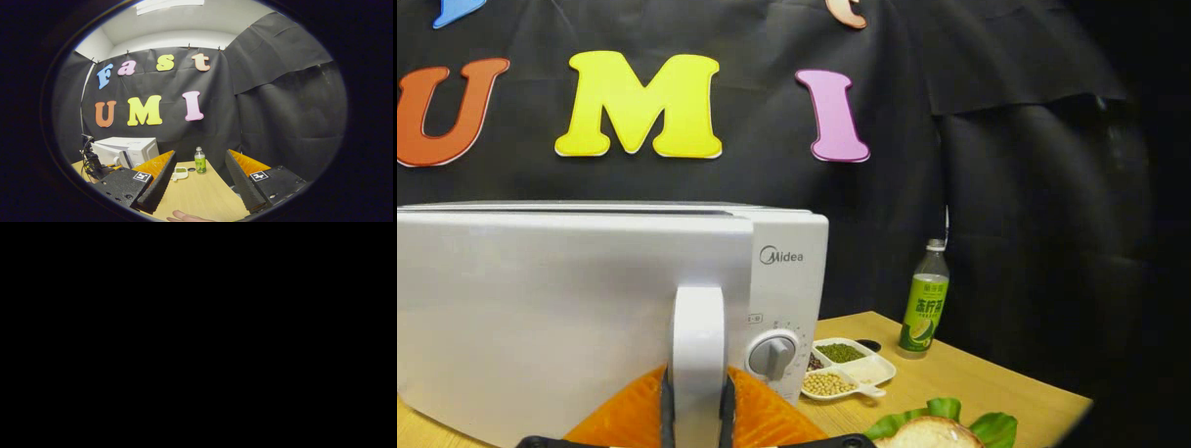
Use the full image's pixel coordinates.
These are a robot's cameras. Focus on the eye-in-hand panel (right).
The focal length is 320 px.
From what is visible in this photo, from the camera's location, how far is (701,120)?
23.64 inches

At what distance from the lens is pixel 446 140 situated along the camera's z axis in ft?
1.000

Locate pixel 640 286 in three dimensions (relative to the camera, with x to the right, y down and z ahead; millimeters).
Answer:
(-62, 30, 115)

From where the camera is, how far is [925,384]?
34.8 centimetres

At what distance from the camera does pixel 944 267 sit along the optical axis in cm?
42.6

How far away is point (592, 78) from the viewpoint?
48.9 cm

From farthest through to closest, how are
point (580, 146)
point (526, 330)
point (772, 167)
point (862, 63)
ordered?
point (862, 63)
point (772, 167)
point (580, 146)
point (526, 330)

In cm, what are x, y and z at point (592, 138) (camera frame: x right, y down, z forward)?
(-37.9, -19.8, 49.7)

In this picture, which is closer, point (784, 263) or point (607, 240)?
point (607, 240)

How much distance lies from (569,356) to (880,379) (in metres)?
0.362

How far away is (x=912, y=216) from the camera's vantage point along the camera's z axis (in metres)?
0.844

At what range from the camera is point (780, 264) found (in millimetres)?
187

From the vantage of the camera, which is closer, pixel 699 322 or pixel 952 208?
pixel 699 322

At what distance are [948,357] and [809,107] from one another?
2.122 feet

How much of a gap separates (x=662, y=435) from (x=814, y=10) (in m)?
1.043

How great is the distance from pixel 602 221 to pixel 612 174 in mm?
504

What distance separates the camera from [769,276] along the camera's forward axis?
0.183m
